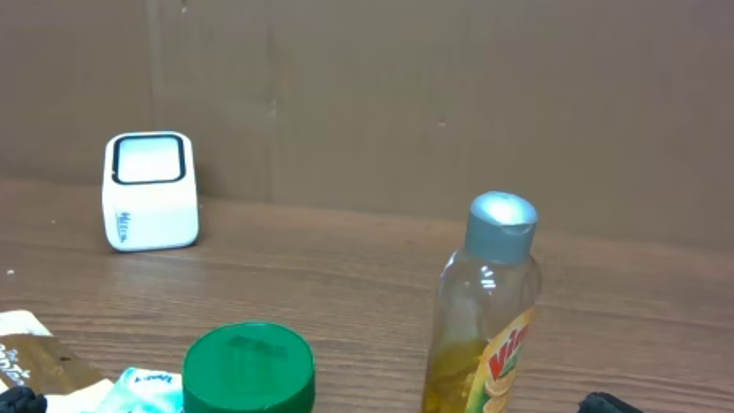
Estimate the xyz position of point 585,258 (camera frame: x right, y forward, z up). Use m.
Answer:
(0.226, 0.566, -0.055)

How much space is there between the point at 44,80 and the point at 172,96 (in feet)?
0.55

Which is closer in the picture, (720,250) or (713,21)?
(713,21)

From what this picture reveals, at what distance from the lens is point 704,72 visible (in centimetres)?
54.1

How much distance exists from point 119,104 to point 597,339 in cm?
56.9

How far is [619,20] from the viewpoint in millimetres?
530

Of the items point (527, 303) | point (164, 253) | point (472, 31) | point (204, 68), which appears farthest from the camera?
point (204, 68)

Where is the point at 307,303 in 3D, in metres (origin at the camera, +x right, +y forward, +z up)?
(-0.052, 0.449, -0.084)

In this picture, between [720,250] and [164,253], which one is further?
[720,250]

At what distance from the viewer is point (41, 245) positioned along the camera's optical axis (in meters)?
0.50

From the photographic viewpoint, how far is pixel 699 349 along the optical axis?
437 millimetres

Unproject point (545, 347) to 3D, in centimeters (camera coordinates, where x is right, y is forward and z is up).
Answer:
(13.9, 42.1, -11.1)

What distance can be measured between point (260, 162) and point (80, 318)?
0.940ft

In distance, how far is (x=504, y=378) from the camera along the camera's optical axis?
27.4 cm

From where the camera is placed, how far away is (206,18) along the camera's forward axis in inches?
22.47

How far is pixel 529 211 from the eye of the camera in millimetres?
252

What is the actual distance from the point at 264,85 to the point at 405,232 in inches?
9.05

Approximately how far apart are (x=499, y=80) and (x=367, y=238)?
216 mm

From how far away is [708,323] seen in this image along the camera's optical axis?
0.47 m

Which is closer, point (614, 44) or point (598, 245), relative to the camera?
point (614, 44)

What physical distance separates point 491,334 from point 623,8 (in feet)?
1.34

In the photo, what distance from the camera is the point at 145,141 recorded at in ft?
1.82

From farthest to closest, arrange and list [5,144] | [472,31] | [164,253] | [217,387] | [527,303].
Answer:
[5,144]
[472,31]
[164,253]
[527,303]
[217,387]
